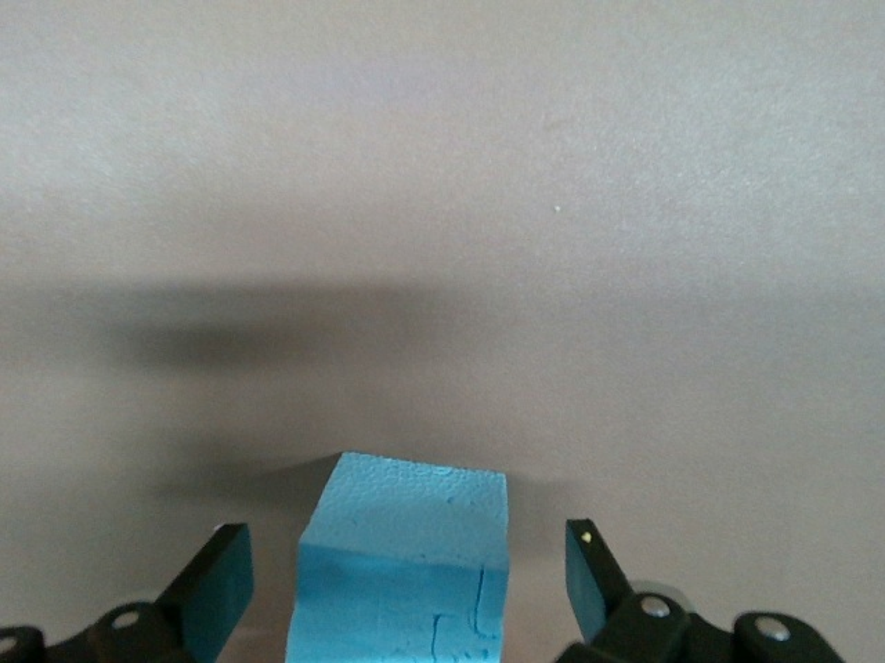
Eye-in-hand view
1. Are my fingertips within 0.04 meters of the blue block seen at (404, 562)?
yep
